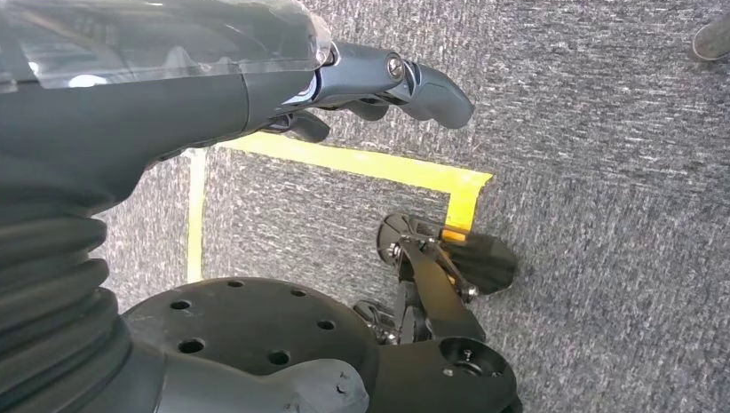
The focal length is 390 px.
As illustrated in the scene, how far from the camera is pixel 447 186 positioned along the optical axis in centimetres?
51.2

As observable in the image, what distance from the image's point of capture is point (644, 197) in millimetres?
419

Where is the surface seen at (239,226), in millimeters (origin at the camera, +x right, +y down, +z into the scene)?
(-217, 36, 668)

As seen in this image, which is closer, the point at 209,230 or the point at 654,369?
the point at 654,369

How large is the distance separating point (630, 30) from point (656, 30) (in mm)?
23

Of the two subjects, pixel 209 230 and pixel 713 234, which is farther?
pixel 209 230

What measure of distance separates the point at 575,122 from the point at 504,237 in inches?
6.24

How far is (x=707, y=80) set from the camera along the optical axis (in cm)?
38.5

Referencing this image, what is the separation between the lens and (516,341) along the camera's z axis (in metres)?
0.496

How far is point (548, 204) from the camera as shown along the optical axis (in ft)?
1.510

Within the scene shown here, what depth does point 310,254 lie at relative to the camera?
615 mm

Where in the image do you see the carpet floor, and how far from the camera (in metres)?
[614,171], 0.428 metres

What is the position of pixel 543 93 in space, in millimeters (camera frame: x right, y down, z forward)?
(210, -132, 448)

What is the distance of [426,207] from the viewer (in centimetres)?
52.8

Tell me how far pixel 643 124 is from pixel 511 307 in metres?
0.259

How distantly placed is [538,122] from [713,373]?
33.6 centimetres

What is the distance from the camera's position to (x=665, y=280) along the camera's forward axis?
0.420 metres
